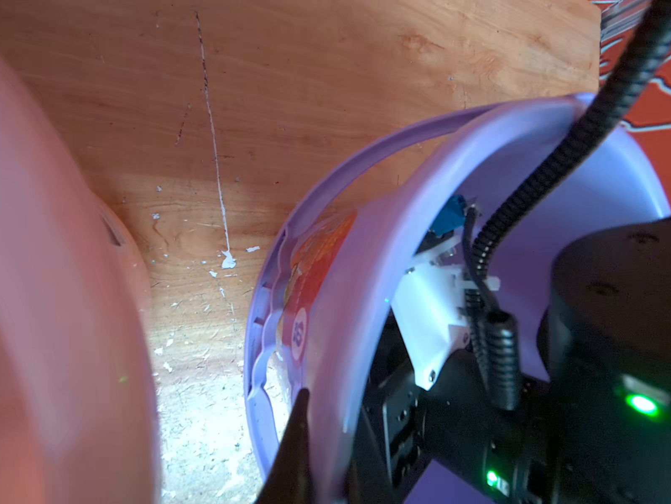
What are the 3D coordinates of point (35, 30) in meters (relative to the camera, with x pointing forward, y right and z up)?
(0.164, -0.184, 0.127)

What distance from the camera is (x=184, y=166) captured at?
20.3cm

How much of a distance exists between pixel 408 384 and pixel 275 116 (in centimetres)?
20.9

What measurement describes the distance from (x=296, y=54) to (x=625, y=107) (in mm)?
232

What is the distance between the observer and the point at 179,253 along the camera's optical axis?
0.670 feet

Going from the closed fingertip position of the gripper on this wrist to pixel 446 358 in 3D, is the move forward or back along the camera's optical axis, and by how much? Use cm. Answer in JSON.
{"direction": "forward", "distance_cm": 6.2}

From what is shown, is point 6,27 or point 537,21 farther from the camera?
point 537,21

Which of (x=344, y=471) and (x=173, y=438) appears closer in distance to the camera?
(x=344, y=471)

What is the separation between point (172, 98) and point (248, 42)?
7.4cm

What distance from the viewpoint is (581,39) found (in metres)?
0.424

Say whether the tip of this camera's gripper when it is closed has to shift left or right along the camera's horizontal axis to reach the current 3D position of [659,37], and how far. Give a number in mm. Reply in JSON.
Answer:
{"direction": "right", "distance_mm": 76}

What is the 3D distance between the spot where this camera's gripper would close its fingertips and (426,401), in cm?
9.2

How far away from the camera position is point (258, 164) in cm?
22.6

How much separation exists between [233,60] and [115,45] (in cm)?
7.7

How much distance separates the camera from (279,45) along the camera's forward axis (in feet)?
0.752

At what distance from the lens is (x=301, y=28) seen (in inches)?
9.31

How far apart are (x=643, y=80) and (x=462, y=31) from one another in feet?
1.075

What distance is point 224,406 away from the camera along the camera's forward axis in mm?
223

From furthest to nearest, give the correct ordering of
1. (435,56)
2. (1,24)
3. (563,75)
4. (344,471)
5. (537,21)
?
(563,75)
(537,21)
(435,56)
(1,24)
(344,471)

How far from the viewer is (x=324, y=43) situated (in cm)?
24.6

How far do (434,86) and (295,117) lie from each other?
16.7 cm

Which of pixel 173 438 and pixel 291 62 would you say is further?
pixel 291 62

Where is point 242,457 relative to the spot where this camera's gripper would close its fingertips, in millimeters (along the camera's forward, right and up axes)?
(134, -73, -107)

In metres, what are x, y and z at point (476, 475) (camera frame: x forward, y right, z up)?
(0.143, 0.069, -0.102)

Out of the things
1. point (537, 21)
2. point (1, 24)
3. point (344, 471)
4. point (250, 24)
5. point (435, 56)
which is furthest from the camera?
point (537, 21)

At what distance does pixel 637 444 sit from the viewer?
8.5cm

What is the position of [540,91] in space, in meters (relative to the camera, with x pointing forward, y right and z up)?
(0.385, 0.278, 0.205)
